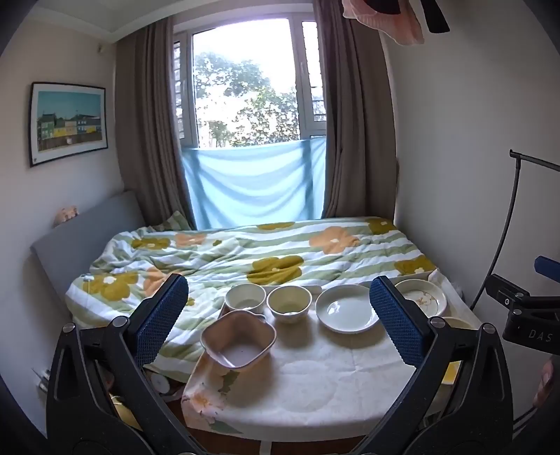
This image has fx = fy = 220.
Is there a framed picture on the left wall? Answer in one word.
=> Yes
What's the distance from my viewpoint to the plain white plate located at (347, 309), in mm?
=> About 510 mm.
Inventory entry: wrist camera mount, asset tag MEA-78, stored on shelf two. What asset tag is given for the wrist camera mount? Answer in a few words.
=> MEA-78
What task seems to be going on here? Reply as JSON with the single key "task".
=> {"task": "handling or arranging bowls and plates on a table"}
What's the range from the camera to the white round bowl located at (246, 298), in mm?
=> About 569 mm.
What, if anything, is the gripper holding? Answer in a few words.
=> Nothing; it is empty
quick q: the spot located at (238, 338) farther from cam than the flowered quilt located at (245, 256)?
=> No.
